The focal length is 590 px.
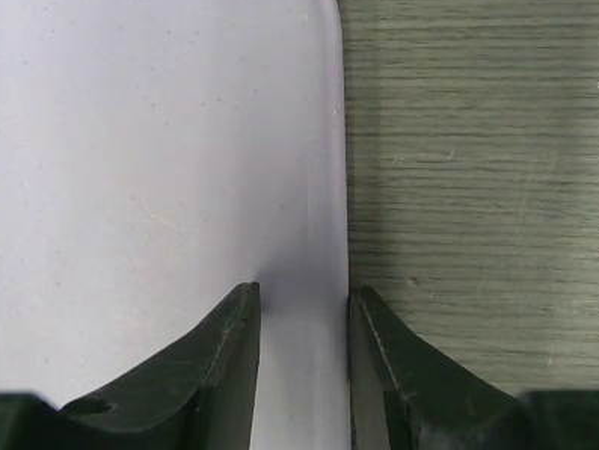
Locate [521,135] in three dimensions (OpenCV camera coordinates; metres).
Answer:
(0.052, -0.021, 0.138)

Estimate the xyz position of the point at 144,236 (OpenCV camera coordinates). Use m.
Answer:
(-0.041, 0.003, 0.156)

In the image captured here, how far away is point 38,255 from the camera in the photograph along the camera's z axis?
0.162 meters

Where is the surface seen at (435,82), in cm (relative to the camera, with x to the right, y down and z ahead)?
(3.2, -3.4, 14.0)

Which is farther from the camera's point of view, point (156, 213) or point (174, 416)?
point (156, 213)

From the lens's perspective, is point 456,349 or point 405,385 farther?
point 456,349

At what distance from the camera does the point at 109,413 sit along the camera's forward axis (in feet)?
0.235

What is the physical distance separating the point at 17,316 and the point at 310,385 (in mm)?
84

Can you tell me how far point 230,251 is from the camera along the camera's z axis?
0.153 m

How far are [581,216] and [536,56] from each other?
0.128 ft

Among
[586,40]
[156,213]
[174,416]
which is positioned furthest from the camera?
[156,213]

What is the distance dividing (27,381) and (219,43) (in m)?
0.108

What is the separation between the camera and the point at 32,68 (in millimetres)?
154

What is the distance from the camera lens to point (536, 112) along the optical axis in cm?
13.7

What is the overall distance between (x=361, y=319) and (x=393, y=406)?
47mm

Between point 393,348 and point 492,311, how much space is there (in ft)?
0.185

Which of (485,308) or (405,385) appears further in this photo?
(485,308)

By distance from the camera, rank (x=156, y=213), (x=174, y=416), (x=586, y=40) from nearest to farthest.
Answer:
(x=174, y=416), (x=586, y=40), (x=156, y=213)

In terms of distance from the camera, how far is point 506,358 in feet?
0.480

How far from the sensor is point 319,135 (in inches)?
5.70

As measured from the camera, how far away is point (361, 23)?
0.141 m

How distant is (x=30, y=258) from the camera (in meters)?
0.162
